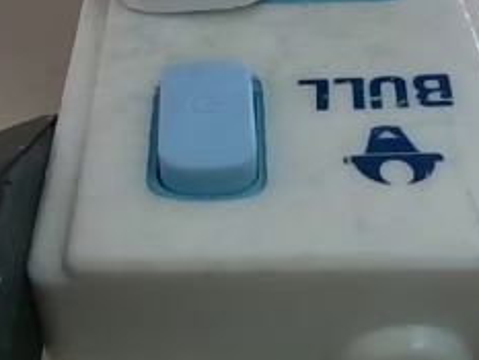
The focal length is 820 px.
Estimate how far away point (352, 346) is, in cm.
8.5
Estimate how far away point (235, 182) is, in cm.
8.5
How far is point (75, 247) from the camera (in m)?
0.081
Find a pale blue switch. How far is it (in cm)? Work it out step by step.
Position in the image: (206, 136)
Edge pixels: (154, 133), (255, 125)
Span in pixels = √((255 − 154)² + (133 − 125)²) = 101 px
Physical span ≈ 1.1 cm
Distance from the camera = focal length × physical span ÷ span in pixels = 820 × 1.1 ÷ 101 = 8.9 cm
